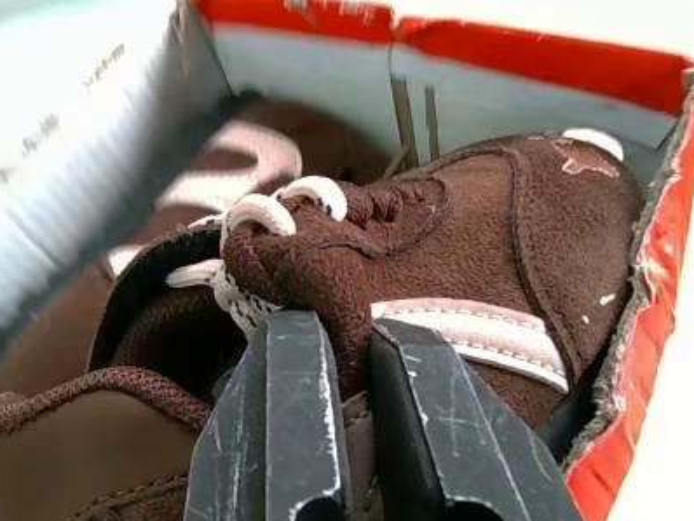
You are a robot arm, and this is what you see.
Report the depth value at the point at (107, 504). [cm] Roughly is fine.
11
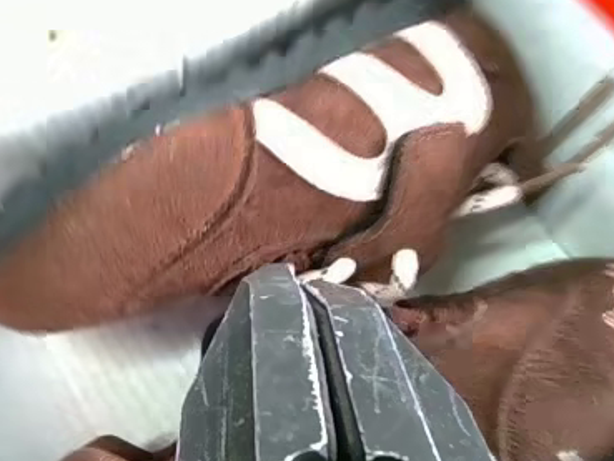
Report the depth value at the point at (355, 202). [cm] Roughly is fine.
16
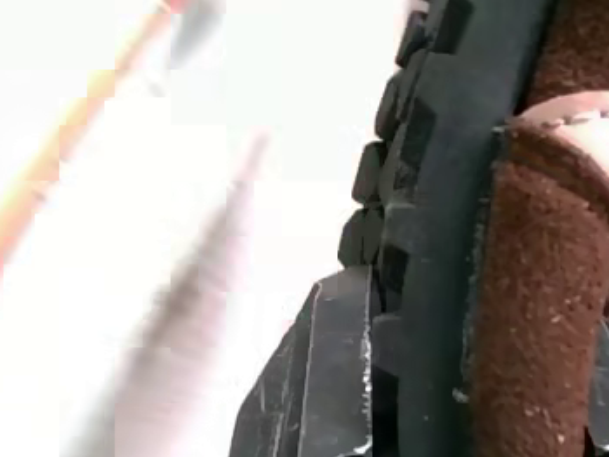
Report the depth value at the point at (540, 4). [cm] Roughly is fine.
7
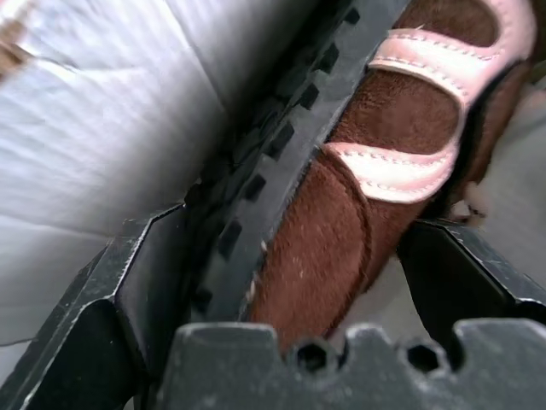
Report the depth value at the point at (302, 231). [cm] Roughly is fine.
7
